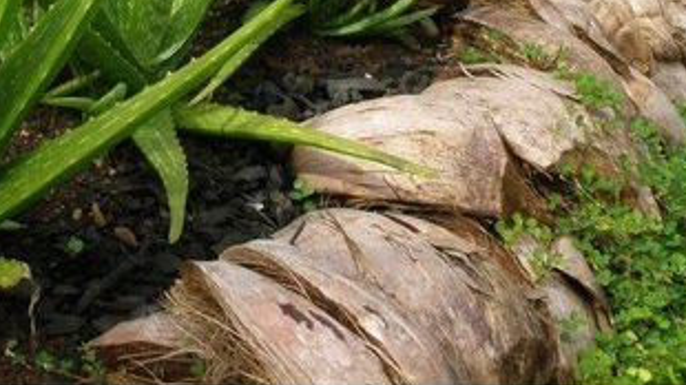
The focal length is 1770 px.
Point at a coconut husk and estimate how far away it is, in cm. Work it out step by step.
Location: (439, 288)
Endpoints: (313, 213), (554, 359)
Apparent size = √((554 - 313)² + (359 - 213)²) = 282 px
True size ≈ 25.2 cm
Distance from the camera = focal length × true size / apparent size = 1770 × 25.2 / 282 = 158.2 cm
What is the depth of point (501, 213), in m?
1.70
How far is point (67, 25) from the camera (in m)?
1.42
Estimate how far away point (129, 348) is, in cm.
149.9
